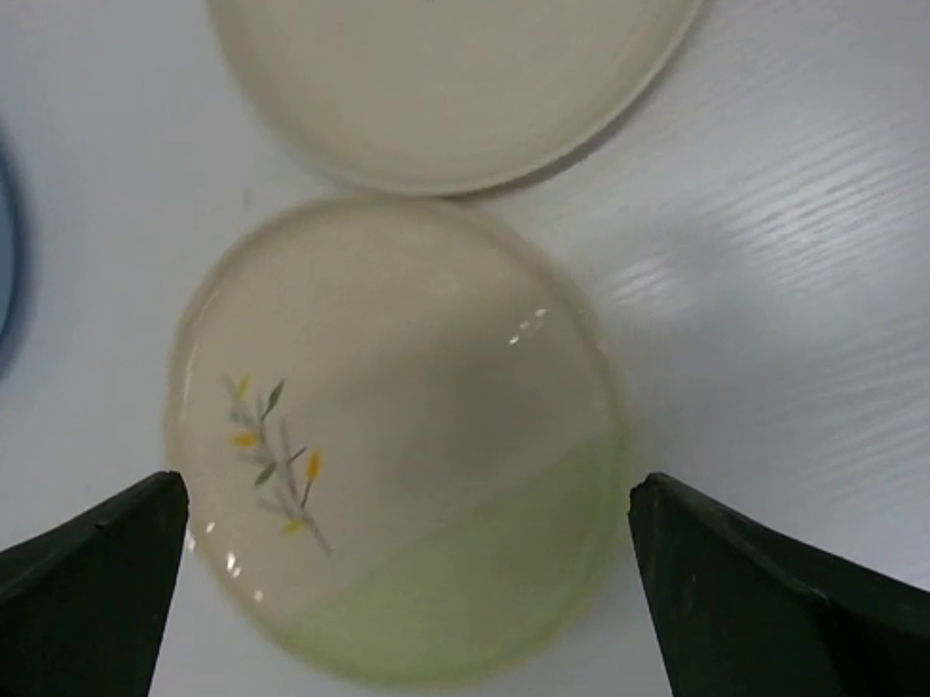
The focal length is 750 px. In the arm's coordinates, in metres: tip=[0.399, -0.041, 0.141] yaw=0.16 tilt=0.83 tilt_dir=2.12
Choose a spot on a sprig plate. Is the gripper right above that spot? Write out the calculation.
Sprig plate: at (397, 437)
Where the gripper would land: (558, 397)
Error right in the picture ≈ -0.066 m
Error up in the picture ≈ -0.021 m
Picture right, in the arm's axes = (cos(yaw), sin(yaw)) = (cos(0.16), sin(0.16)) = (0.987, 0.159)
Picture up, in the arm's axes = (-sin(yaw), cos(yaw)) = (-0.159, 0.987)
Move = error right · picture right + error up · picture up = -0.066 · (0.987, 0.159) + (-0.021) · (-0.159, 0.987) = (-0.062, -0.031) m
New position = tip + move = (0.399, -0.041) + (-0.062, -0.031) = (0.337, -0.072) m
Length of the move = √((-0.062)² + (-0.031)²) = 0.069 m
Lined up (within 0.02 m)? 0.069 ≥ 0.02, so no
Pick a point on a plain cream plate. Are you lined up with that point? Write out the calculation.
Plain cream plate: at (464, 27)
Where the gripper would land: (558, 397)
Error right in the picture ≈ -0.037 m
Error up in the picture ≈ 0.140 m
Picture right, in the arm's axes = (cos(yaw), sin(yaw)) = (cos(0.16), sin(0.16)) = (0.987, 0.159)
Picture up, in the arm's axes = (-sin(yaw), cos(yaw)) = (-0.159, 0.987)
Move = error right · picture right + error up · picture up = -0.037 · (0.987, 0.159) + 0.140 · (-0.159, 0.987) = (-0.059, 0.132) m
New position = tip + move = (0.399, -0.041) + (-0.059, 0.132) = (0.340, 0.091) m
Length of the move = √((-0.059)² + 0.132²) = 0.145 m
Lined up (within 0.02 m)? 0.145 ≥ 0.02, so no
